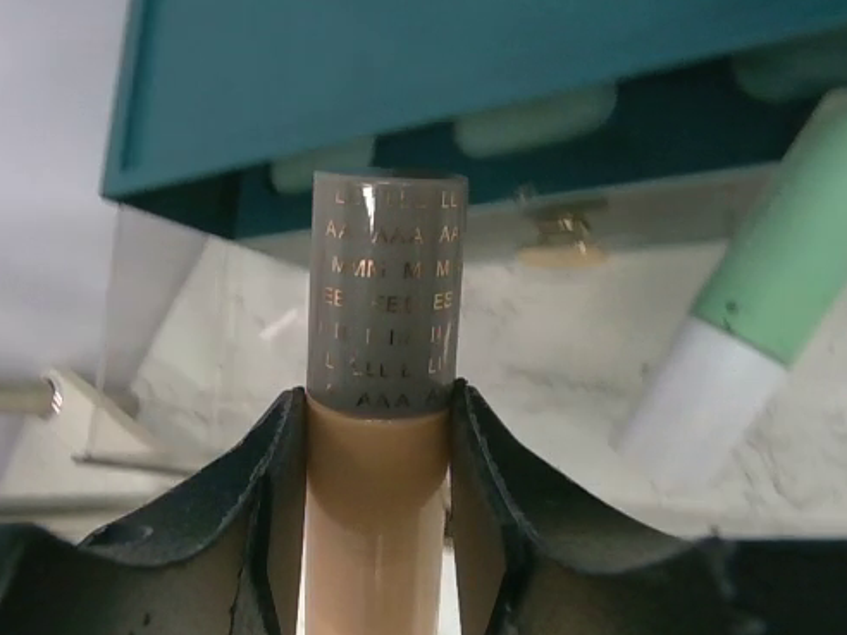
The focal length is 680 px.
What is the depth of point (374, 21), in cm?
22.0
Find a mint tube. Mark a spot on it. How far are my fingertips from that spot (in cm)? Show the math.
Where the fingertips would meet: at (382, 402), depth: about 14.9 cm
Mint tube: at (796, 272), depth: about 17.8 cm
Forward = object depth - fingertip depth = 17.8 - 14.9 = 2.9 cm
Right of the fingertips: about 11.0 cm
Down from the fingertips: about -3.1 cm
Distance = sqrt(forward^2 + right^2 + down^2) = sqrt(2.9^2 + 11.0^2 + (-3.1)^2) = 11.8 cm
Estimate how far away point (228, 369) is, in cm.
46.3
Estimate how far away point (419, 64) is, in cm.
20.6
